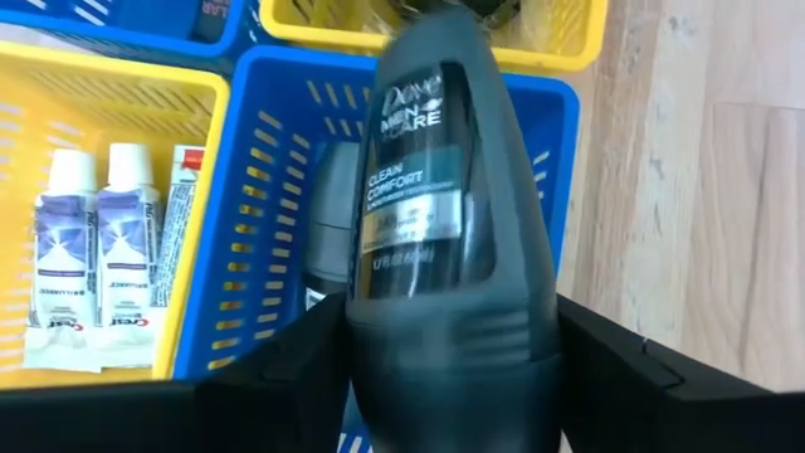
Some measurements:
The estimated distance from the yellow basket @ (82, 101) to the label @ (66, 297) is 0.086 m.
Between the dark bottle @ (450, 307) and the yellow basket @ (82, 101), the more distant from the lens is the yellow basket.
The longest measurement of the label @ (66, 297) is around 0.066 m.
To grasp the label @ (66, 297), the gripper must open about 0.024 m.
